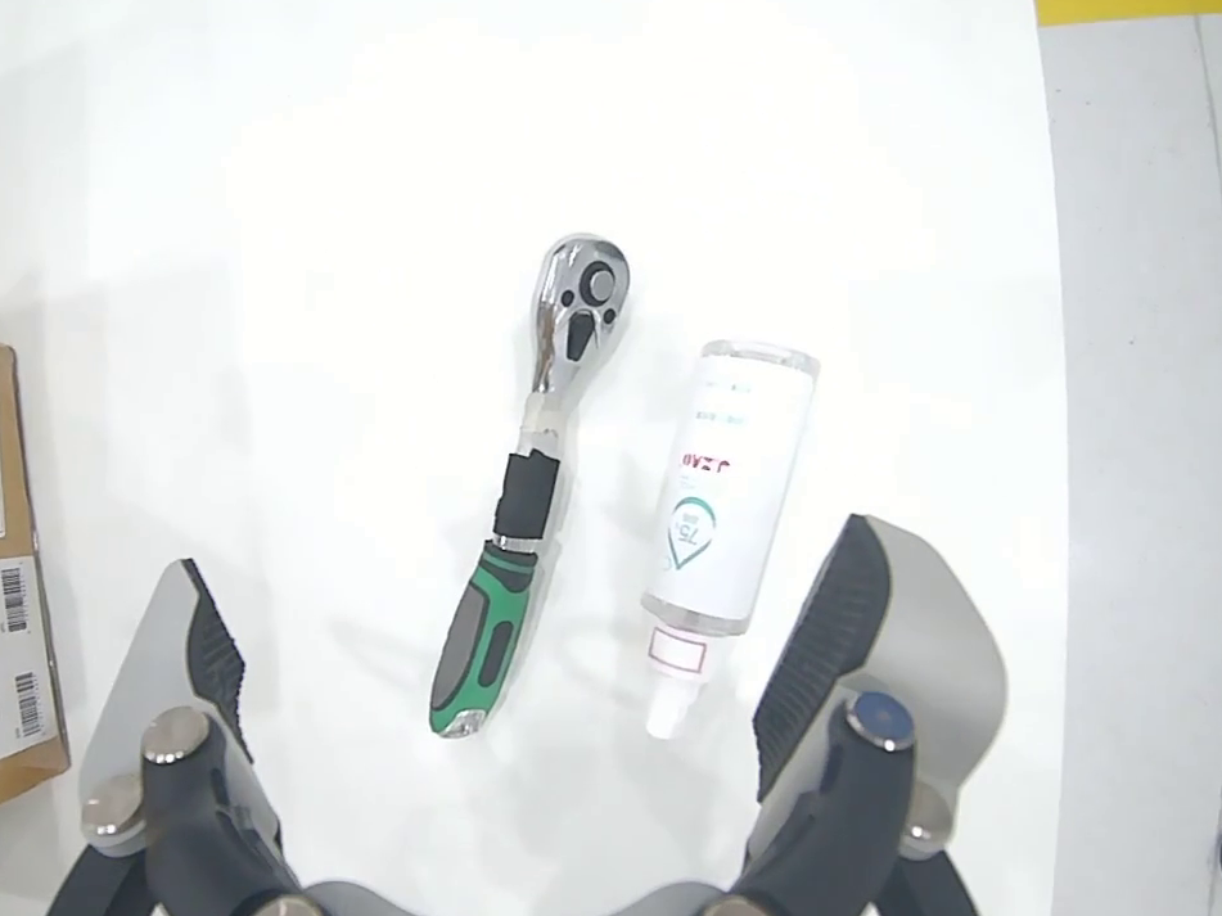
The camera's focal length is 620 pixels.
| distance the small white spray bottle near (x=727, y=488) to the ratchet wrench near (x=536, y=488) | 0.071 m. |
